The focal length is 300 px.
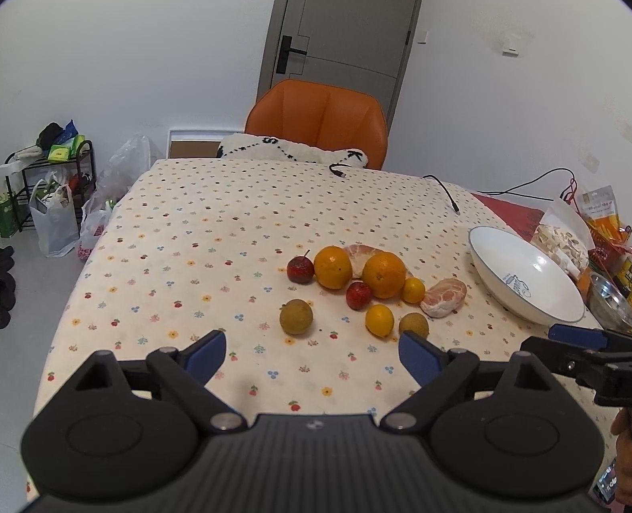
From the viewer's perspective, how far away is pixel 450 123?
4.256 feet

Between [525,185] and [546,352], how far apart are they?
3.614ft

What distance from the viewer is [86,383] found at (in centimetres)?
6.5

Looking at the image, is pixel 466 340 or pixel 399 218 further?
pixel 399 218

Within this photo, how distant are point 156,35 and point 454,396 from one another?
6.106 ft

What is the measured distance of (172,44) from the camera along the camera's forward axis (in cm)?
117.9

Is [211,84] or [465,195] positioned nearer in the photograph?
[465,195]

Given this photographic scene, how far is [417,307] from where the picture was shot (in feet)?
0.922

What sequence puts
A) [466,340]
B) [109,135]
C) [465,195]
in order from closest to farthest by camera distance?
1. [466,340]
2. [465,195]
3. [109,135]

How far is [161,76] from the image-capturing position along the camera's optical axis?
1265 mm

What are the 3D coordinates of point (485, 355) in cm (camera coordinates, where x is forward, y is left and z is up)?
(24.0, -16.2, -9.3)

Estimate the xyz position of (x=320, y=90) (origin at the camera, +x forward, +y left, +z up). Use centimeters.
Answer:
(94.4, -1.8, 59.2)

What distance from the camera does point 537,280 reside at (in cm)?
36.3

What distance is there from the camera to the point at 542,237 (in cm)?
48.1

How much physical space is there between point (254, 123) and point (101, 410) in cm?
99.3

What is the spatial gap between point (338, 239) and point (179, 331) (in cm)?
21.7

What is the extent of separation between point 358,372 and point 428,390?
0.474ft

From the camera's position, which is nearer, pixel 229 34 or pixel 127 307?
pixel 127 307

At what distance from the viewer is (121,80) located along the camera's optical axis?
1185mm

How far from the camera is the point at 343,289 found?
0.930 ft

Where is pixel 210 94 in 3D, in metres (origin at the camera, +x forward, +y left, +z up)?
(1.430, 0.592, 0.920)

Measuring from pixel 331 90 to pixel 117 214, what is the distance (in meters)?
0.891

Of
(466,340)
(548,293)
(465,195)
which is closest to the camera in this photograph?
(466,340)
